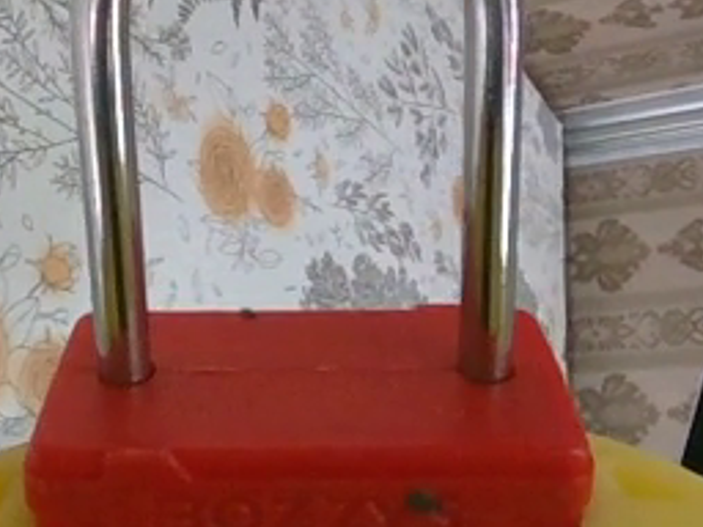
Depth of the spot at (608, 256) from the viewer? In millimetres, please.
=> 968 mm
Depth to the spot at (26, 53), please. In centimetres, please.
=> 37.0 cm
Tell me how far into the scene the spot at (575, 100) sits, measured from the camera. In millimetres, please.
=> 981 mm
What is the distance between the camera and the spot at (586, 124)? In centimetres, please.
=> 99.0 cm
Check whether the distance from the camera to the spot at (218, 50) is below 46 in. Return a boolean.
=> true
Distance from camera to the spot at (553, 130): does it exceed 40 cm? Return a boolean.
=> true
